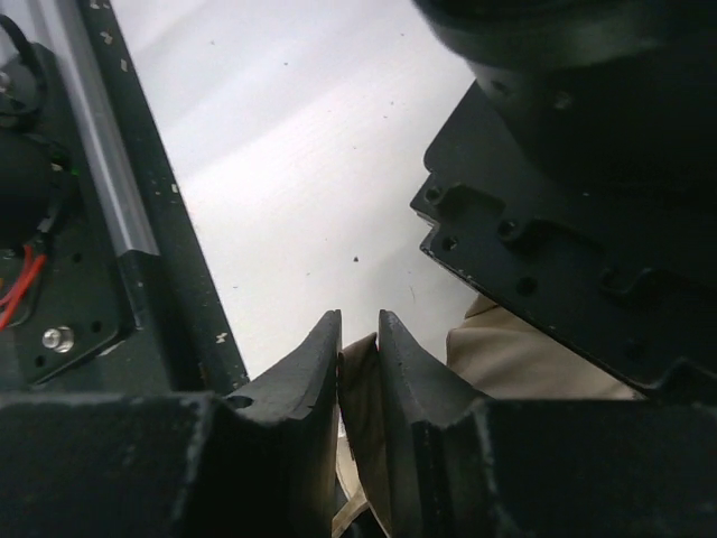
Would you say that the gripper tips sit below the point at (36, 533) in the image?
no
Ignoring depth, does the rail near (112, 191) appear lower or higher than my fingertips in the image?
higher
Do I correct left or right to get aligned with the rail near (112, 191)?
left
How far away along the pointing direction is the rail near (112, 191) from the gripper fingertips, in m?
0.108 m
